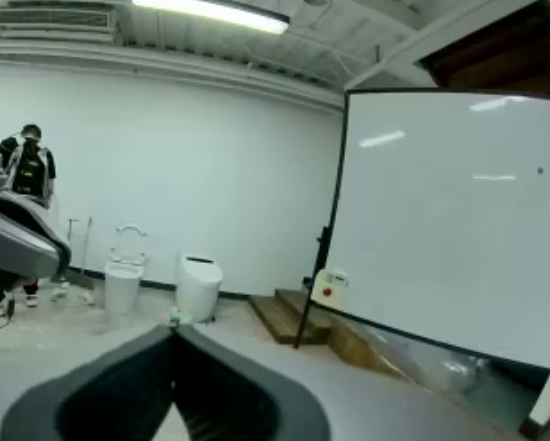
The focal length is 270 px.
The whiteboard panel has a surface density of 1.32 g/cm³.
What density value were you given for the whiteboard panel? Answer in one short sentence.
The whiteboard panel's given density is 1.32 g/cm³.
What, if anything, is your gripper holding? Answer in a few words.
Nothing that I can see.
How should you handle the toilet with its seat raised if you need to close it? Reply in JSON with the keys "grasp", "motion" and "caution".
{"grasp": "hold the raised seat lightly by its front rim", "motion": "lower it slowly along its hinge arc", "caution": "do not let it drop or force the hinge"}
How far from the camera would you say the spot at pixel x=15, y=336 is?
roughly 120 cm
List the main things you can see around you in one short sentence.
I can see a whiteboard, two toilets, wooden steps, a person, a ceiling light and a white box with a red button on it.
